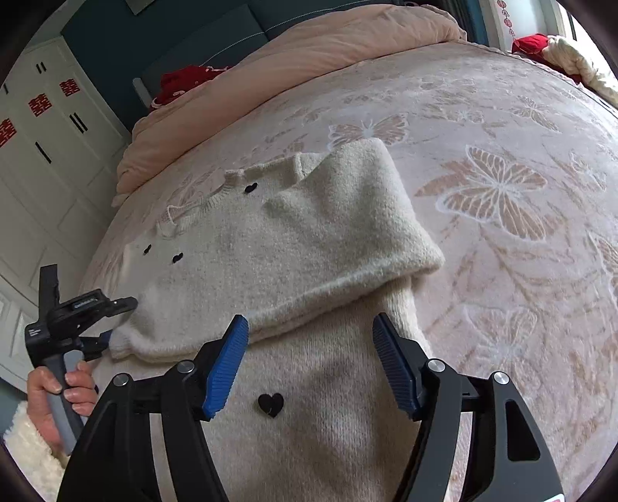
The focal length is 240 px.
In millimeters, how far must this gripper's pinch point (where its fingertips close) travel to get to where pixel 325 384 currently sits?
42

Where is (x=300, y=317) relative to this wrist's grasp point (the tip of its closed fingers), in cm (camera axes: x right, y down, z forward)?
(-0.8, 0.3, 2.8)

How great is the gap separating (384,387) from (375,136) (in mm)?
296

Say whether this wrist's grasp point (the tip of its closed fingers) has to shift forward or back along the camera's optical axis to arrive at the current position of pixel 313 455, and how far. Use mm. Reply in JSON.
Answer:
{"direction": "back", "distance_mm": 22}

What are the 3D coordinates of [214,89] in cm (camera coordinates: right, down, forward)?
(-34.1, -59.4, 64.0)

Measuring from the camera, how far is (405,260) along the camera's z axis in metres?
0.138

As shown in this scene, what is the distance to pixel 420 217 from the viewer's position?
7.19 inches

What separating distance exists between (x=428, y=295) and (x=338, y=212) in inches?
3.90

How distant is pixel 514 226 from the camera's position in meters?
0.140

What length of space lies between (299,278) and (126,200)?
100.5 cm

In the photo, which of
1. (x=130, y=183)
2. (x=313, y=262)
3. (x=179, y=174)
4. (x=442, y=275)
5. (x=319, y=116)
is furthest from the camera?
(x=130, y=183)

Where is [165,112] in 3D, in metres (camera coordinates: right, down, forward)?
(-0.692, -0.693, 0.822)

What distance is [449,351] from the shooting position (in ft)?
0.385

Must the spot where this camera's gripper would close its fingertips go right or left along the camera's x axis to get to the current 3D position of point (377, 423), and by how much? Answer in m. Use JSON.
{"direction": "right", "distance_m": 0.036}

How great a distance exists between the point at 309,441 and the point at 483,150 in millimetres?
316

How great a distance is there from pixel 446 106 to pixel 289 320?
39.0cm

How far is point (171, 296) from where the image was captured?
0.238 m

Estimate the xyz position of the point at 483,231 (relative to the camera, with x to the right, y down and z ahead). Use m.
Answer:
(0.133, -0.021, 0.150)

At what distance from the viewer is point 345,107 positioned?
1.288 ft

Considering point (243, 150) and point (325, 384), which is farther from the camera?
point (243, 150)

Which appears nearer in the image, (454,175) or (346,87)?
(454,175)

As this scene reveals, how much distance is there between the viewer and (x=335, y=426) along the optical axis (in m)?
0.114

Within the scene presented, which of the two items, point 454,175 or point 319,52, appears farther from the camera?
point 319,52

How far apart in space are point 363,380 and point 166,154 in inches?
37.20

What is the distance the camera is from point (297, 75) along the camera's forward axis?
2.123ft

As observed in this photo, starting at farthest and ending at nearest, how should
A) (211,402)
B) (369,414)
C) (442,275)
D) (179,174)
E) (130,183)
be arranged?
(130,183) > (179,174) > (442,275) > (369,414) > (211,402)

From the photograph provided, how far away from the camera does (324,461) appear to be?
102mm
